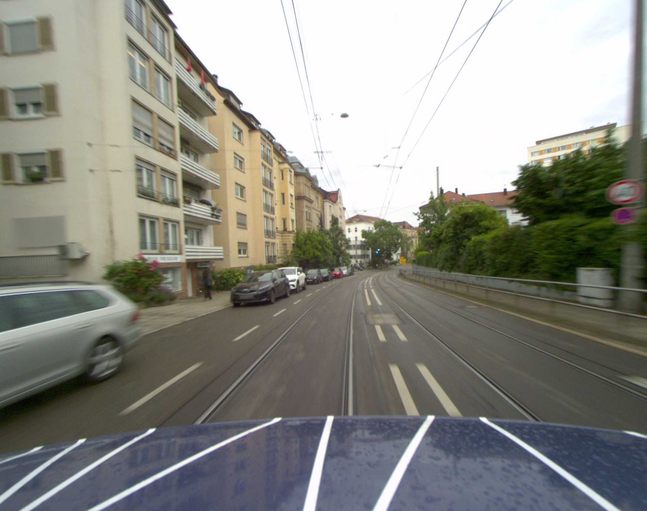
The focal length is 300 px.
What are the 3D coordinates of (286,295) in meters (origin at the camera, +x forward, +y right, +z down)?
(15.06, -1.89, 2.05)

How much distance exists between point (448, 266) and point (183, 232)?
19.4 metres

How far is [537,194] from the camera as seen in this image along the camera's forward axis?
1113 cm

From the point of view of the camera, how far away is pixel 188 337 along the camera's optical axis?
7.65 metres

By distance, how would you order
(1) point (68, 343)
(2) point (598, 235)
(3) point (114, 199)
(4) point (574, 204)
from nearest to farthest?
(1) point (68, 343) < (2) point (598, 235) < (4) point (574, 204) < (3) point (114, 199)

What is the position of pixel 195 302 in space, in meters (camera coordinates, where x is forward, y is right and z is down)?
(14.88, -6.37, 2.37)

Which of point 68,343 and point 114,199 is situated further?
point 114,199

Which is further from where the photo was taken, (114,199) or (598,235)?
(114,199)

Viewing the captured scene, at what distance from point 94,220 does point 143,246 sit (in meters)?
2.40

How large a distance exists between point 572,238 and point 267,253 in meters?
27.5

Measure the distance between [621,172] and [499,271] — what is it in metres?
6.69

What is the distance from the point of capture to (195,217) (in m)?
21.6

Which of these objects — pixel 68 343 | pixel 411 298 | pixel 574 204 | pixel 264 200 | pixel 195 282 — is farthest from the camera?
pixel 264 200

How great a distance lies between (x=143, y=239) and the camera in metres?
15.3

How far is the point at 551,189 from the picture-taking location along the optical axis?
10695 millimetres

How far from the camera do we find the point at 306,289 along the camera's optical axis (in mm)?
20464

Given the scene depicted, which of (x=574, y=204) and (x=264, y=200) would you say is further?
(x=264, y=200)

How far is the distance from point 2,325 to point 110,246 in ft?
41.2

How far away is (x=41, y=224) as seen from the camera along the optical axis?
1390cm

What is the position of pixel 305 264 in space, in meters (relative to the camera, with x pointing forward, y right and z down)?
(48.03, -2.82, 1.46)

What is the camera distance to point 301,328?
7.80 metres

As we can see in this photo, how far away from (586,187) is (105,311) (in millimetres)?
14444

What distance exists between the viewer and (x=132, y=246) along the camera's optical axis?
46.4ft
